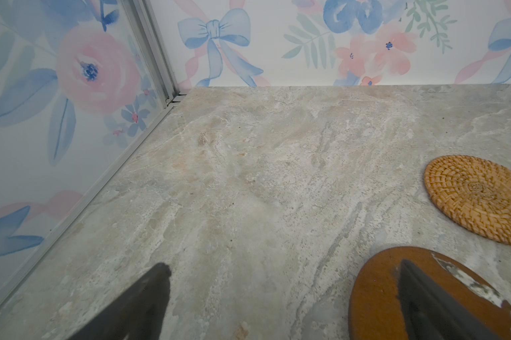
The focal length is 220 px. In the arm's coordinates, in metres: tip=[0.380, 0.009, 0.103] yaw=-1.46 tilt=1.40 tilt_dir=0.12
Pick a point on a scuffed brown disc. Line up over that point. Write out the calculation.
Scuffed brown disc: pixel (376, 320)
Where the gripper would land: below the picture
Gap right in the picture ≈ 0.059 m
Gap up in the picture ≈ 0.008 m
Picture right, in the arm's axes = (cos(yaw), sin(yaw)) = (cos(-1.46), sin(-1.46)) = (0.111, -0.994)
Picture up, in the arm's axes = (-sin(yaw), cos(yaw)) = (0.994, 0.111)
Move = gap right × picture right + gap up × picture up = 0.059 × (0.111, -0.994) + 0.008 × (0.994, 0.111) = (0.015, -0.058) m
Target = tip + move = (0.380, 0.009) + (0.015, -0.058) = (0.395, -0.049) m
Length of the move = √(0.015² + (-0.058)²) = 0.060 m
Already lined up (within 0.02 m)? 0.060 ≥ 0.02, so no
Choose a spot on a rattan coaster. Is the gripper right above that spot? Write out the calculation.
Rattan coaster: pixel (479, 192)
Where the gripper would land: below the picture
Gap right in the picture ≈ 0.197 m
Gap up in the picture ≈ 0.107 m
Picture right, in the arm's axes = (cos(yaw), sin(yaw)) = (cos(-1.46), sin(-1.46)) = (0.111, -0.994)
Picture up, in the arm's axes = (-sin(yaw), cos(yaw)) = (0.994, 0.111)
Move = gap right × picture right + gap up × picture up = 0.197 × (0.111, -0.994) + 0.107 × (0.994, 0.111) = (0.128, -0.184) m
Target = tip + move = (0.380, 0.009) + (0.128, -0.184) = (0.508, -0.175) m
Length of the move = √(0.128² + (-0.184)²) = 0.224 m
Lined up (within 0.02 m)? 0.224 ≥ 0.02, so no
